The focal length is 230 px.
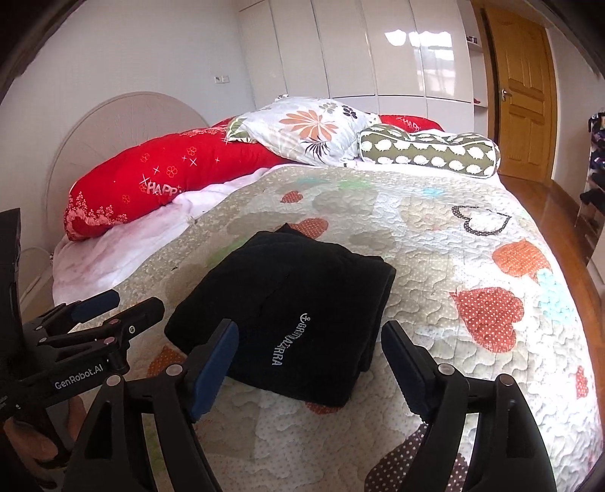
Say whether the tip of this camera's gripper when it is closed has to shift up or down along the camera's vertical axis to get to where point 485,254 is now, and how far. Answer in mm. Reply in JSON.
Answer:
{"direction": "up", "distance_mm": 44}

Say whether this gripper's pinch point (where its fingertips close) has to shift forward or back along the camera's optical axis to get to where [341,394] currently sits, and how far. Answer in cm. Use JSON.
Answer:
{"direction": "forward", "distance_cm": 3.0}

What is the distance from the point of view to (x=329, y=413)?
0.158 m

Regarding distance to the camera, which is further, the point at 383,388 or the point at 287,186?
the point at 287,186

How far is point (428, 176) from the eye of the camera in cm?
49.2

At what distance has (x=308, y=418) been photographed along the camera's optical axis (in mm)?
157

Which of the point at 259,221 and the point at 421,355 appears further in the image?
the point at 259,221

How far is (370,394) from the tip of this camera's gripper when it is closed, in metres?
0.095

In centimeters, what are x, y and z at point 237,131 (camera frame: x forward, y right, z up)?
(65.2, -22.7, 41.8)

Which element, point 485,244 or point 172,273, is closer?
point 485,244

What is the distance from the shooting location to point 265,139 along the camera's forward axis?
645mm

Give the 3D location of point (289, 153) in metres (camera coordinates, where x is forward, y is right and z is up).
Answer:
(0.652, -0.054, 0.325)

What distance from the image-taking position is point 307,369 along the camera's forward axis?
177 millimetres

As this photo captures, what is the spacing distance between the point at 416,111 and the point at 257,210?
1796 mm

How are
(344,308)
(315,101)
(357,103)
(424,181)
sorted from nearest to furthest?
(344,308)
(424,181)
(315,101)
(357,103)

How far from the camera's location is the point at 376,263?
0.247 meters

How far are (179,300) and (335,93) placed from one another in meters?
2.062

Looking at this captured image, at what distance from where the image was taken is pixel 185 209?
0.614 m

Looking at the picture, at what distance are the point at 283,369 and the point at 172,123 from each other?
6.020 feet

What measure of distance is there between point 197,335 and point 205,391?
159 millimetres

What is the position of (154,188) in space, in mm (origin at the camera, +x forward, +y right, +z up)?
(626, -507, 238)

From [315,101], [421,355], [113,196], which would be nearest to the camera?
[421,355]

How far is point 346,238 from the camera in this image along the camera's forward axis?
34.5 cm

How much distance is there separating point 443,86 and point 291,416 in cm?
212.6

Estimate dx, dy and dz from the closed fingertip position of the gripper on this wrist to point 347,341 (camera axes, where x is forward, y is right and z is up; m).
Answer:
(0.060, 0.033, -0.033)

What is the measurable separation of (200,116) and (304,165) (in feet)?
4.903

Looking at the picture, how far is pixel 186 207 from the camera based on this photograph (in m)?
0.619
